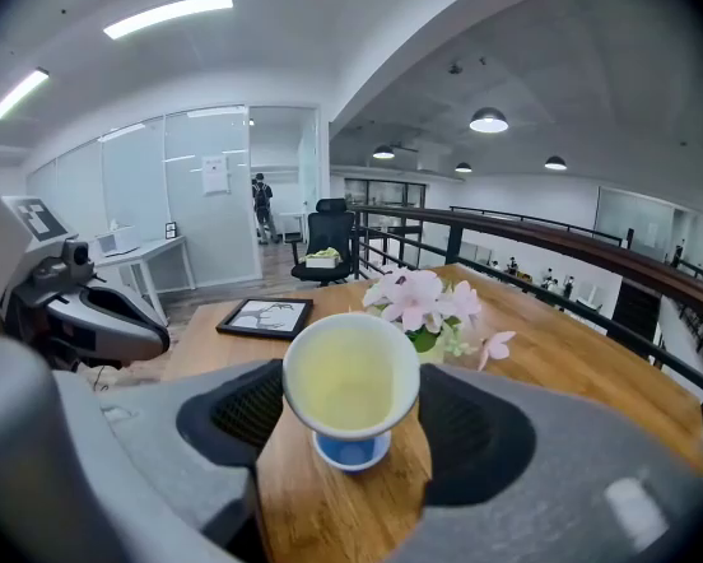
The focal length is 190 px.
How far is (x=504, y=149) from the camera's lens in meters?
3.595

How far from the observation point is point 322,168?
2.431m

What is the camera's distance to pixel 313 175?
2630mm

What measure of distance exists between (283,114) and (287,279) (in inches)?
98.34

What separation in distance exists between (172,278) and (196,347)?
2.794m

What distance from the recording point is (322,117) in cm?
212.8

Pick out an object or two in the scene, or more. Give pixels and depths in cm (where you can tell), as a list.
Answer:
- yellow cup (350, 386): 9.5 cm
- blue cup (350, 448)

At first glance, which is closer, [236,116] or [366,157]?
[236,116]

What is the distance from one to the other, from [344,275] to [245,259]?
1.702 meters

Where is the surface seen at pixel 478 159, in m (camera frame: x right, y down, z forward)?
(3.729, -3.487, 4.443)

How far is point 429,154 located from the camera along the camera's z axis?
449.3 cm

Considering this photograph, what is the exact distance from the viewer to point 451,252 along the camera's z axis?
0.967m

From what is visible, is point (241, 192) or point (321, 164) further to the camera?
point (321, 164)

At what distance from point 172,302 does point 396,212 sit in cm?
278.3

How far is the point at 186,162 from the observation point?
1715 millimetres

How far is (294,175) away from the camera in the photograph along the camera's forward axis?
407.0 cm

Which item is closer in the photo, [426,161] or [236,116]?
[236,116]

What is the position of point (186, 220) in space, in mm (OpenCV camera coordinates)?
(-2167, -769, 1989)
